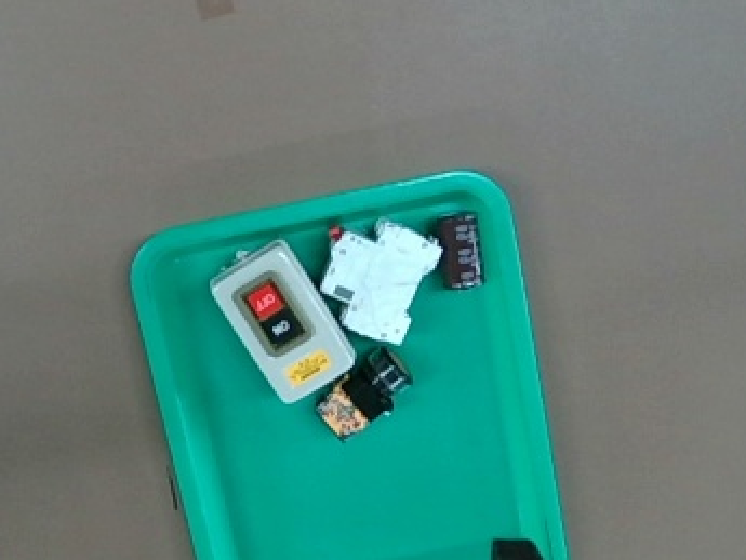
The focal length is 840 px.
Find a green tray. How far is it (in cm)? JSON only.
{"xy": [334, 545], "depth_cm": 63.3}
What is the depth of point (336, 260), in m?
0.58
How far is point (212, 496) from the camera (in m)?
0.61
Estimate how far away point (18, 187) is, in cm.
58.5
